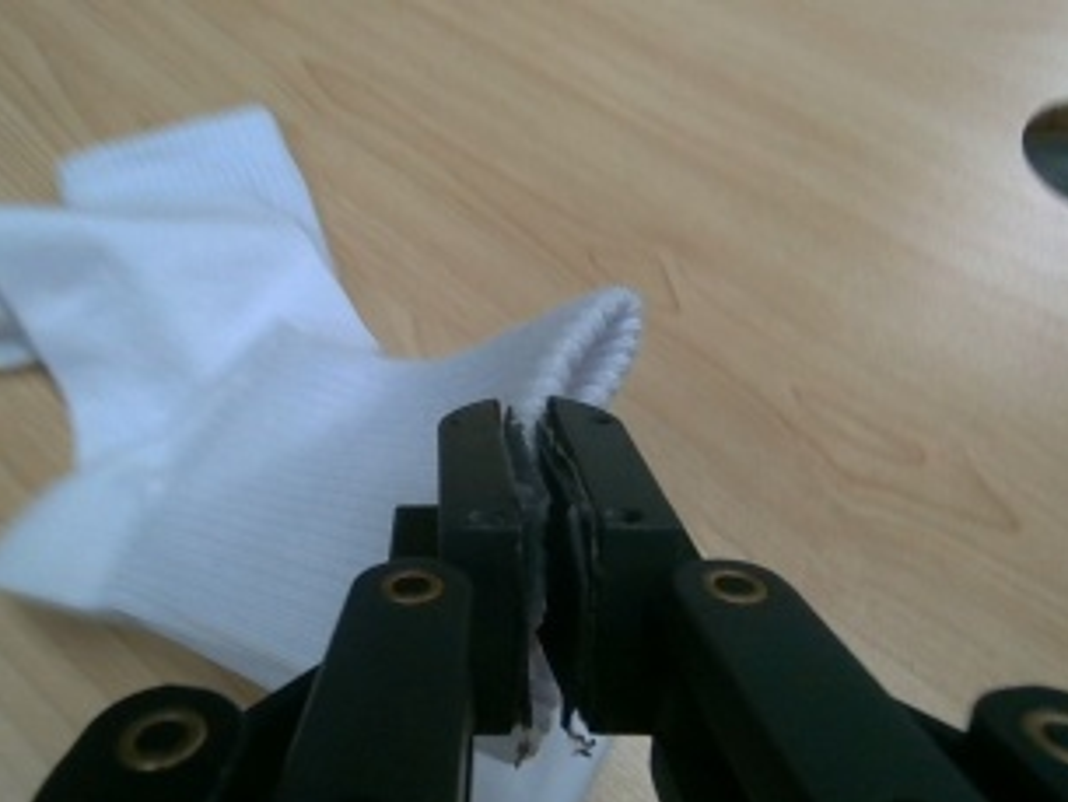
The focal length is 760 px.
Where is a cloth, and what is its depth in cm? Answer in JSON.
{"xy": [253, 429], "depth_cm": 19.0}
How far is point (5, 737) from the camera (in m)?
0.174
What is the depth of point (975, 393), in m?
0.201
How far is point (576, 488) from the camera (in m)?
0.088
